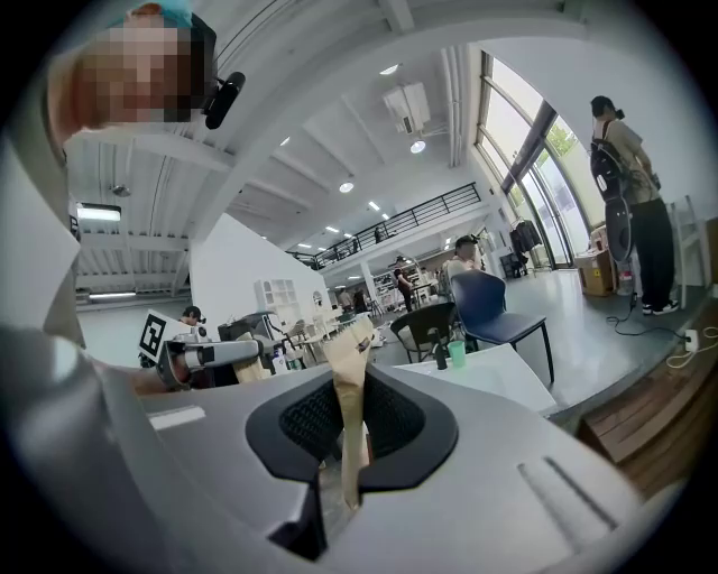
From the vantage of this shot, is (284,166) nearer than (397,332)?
No

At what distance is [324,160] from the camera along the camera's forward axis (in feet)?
16.395

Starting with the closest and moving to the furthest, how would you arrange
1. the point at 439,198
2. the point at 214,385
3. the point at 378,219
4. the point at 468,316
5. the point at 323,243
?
the point at 214,385, the point at 468,316, the point at 439,198, the point at 378,219, the point at 323,243

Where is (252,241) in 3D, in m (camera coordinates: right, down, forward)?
(-2.599, -0.981, 3.698)

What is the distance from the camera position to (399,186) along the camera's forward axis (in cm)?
578.4

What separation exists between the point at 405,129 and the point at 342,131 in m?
1.834

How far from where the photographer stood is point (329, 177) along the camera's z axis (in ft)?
18.694

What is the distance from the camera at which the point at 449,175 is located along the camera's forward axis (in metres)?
5.084

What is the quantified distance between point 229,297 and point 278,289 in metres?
1.316

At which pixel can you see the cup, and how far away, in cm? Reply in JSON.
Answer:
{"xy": [456, 353], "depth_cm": 59.0}

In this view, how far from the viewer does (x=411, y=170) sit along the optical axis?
5.485m

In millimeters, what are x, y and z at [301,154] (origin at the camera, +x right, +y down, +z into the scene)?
(-1843, -4025, 4472)

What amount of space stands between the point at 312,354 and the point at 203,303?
2068 millimetres

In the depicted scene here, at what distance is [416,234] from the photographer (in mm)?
5746

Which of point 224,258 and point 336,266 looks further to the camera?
point 336,266

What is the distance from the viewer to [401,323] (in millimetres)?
1146

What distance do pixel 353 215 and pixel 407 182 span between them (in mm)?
2455

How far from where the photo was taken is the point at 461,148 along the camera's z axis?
414.2 cm
